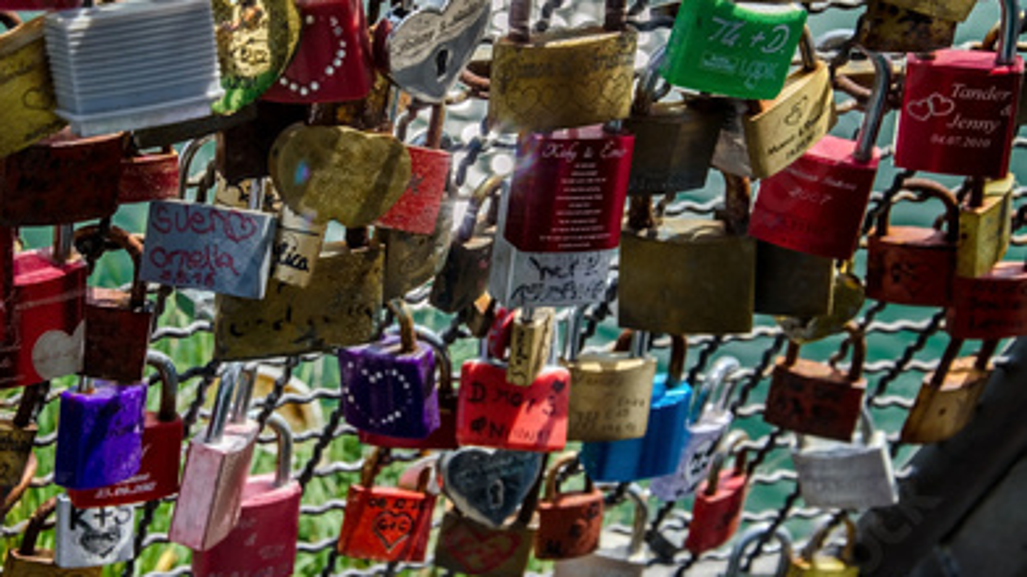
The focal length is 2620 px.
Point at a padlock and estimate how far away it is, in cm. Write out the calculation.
Pixel: (826, 187)
Endpoints: (784, 247), (889, 64)
Apparent size = √((889 − 784)² + (247 − 64)²) = 211 px
True size ≈ 6.6 cm
Depth = focal length × true size ÷ apparent size = 2620 × 6.6 ÷ 211 = 82.0 cm
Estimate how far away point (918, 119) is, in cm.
83.5
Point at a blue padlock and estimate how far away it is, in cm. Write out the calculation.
Pixel: (656, 431)
Endpoints: (616, 481), (685, 339)
Apparent size = √((685 − 616)² + (481 − 339)²) = 158 px
True size ≈ 5.3 cm
Depth = focal length × true size ÷ apparent size = 2620 × 5.3 ÷ 158 = 87.9 cm
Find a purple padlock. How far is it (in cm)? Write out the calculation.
Pixel: (391, 384)
Endpoints: (389, 434), (396, 302)
Apparent size = √((396 − 389)² + (434 − 302)²) = 132 px
True size ≈ 4.1 cm
Depth = focal length × true size ÷ apparent size = 2620 × 4.1 ÷ 132 = 81.4 cm
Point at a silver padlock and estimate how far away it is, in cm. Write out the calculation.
Pixel: (847, 470)
Endpoints: (795, 468), (894, 470)
Apparent size = √((894 − 795)² + (470 − 468)²) = 99 px
True size ≈ 3.6 cm
Depth = focal length × true size ÷ apparent size = 2620 × 3.6 ÷ 99 = 95.3 cm
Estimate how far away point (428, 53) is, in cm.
73.6
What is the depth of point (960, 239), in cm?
89.0
